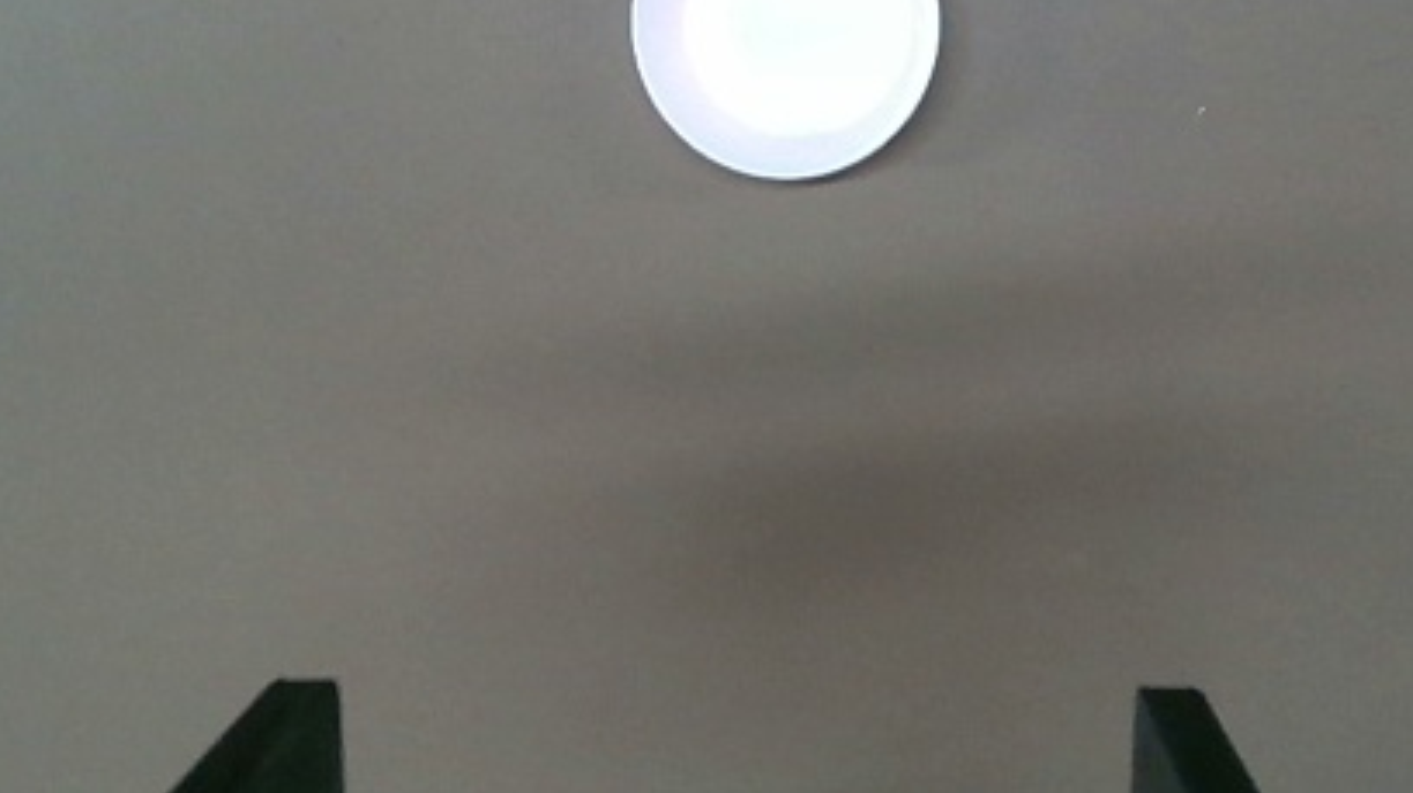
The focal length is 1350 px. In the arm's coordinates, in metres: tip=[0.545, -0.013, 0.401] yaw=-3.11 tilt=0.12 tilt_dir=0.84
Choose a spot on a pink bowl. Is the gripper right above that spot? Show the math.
Pink bowl: at (787, 25)
Where the gripper would land: (885, 183)
Offset right in the picture ≈ -0.039 m
Offset up in the picture ≈ 0.066 m
Picture right, in the arm's axes = (cos(yaw), sin(yaw)) = (cos(-3.11), sin(-3.11)) = (-1.000, -0.032)
Picture up, in the arm's axes = (-sin(yaw), cos(yaw)) = (0.032, -1.000)
Move = offset right * picture right + offset up * picture up = -0.039 * (-1.000, -0.032) + 0.066 * (0.032, -1.000) = (0.041, -0.065) m
New position = tip + move = (0.545, -0.013) + (0.041, -0.065) = (0.586, -0.078) m
Distance to move = sqrt(0.041^2 + (-0.065)^2) = 0.077 m
Lined up (within 0.02 m)? 0.077 >= 0.02, so no
